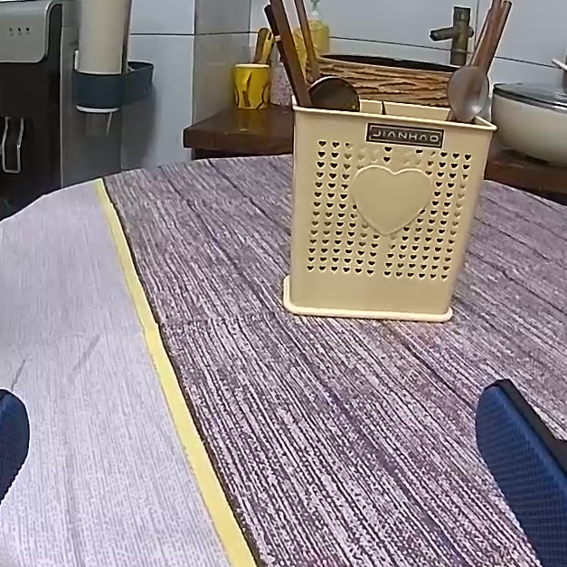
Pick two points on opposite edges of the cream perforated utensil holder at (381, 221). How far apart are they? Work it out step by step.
Physical size ≈ 13.1 cm
Edges: (292, 204), (473, 216)
Size in the image = √((473 - 292)² + (216 - 204)²) = 181 px
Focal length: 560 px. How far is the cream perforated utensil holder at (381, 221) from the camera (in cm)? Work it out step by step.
Depth = focal length × physical size / size in the image = 560 × 13.1 / 181 = 40.5 cm
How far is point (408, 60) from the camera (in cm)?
124.4
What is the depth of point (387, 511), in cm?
23.6
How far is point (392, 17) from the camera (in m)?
1.305
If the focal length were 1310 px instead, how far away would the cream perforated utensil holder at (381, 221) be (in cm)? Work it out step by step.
Depth = focal length × physical size / size in the image = 1310 × 13.1 / 181 = 94.8 cm
